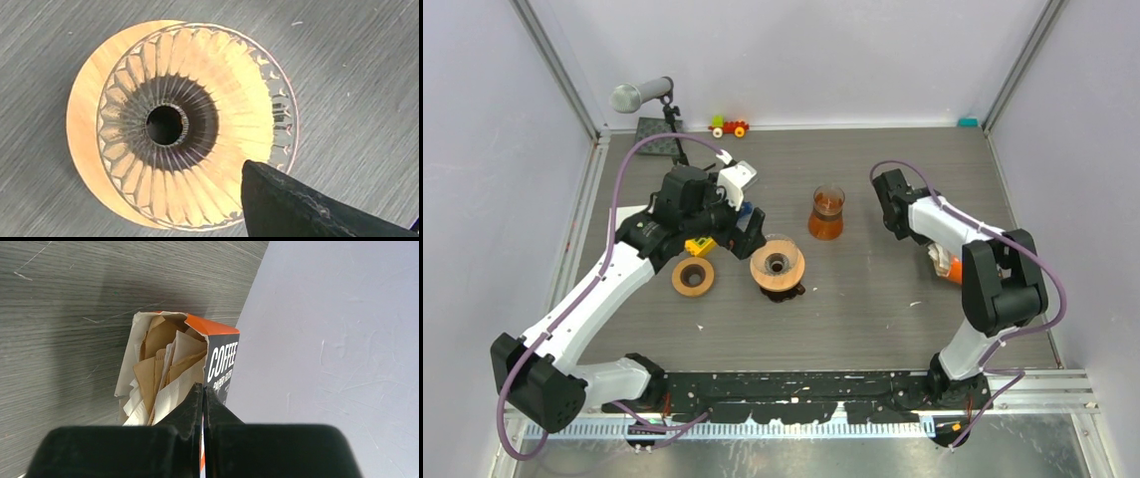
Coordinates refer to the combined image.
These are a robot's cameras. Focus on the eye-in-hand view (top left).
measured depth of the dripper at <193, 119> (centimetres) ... 28.6
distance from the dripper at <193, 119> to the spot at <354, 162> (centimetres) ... 17.9
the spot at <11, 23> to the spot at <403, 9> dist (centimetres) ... 32.3
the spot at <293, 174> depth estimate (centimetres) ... 39.7
